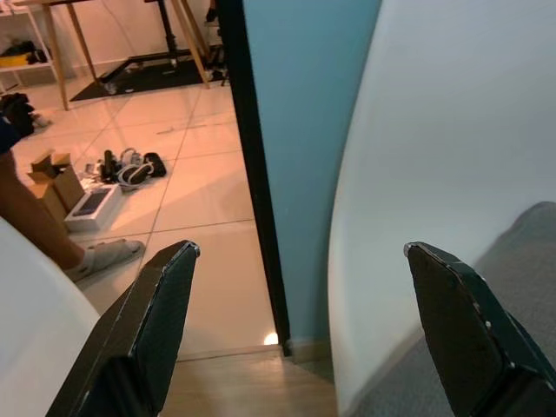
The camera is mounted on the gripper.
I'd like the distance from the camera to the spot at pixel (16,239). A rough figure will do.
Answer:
17 inches.
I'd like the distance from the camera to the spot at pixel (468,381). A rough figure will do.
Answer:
3 inches.
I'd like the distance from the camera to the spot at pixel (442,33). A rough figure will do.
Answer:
13 inches.
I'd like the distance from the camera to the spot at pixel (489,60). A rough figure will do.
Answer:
14 inches.
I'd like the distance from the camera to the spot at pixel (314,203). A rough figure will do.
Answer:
21 inches.
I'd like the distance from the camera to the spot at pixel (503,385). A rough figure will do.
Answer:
3 inches.
